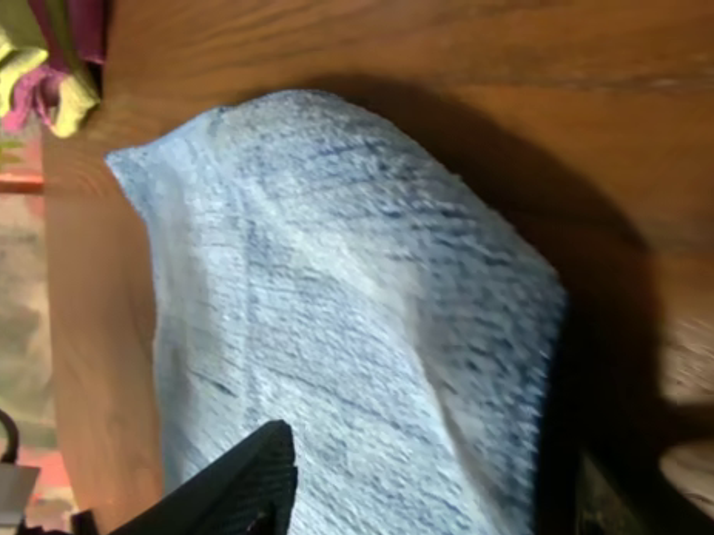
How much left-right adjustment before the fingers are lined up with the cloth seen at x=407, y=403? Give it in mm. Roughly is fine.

5 mm left.

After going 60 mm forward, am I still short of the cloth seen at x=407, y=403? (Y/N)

N.

